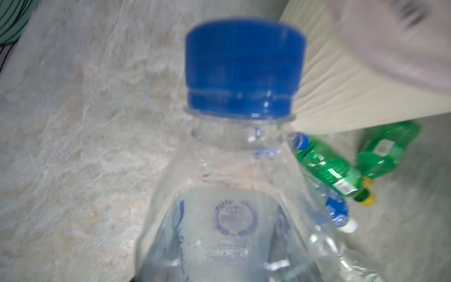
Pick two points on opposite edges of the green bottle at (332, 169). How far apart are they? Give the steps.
Actual span: about 19.8 cm
Edge pixels: (289, 134), (373, 203)
Span in the image = sqrt((373 - 289)^2 + (203 - 134)^2) = 109 px
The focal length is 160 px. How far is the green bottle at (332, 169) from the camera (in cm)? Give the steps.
Distance = focal length * actual span / span in the image = 160 * 19.8 / 109 = 29.1 cm
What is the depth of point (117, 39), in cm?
29.4
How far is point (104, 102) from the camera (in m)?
0.276
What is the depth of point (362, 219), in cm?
34.0
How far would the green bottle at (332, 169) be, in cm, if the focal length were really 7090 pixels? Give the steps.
Distance = focal length * actual span / span in the image = 7090 * 19.8 / 109 = 1287.9 cm
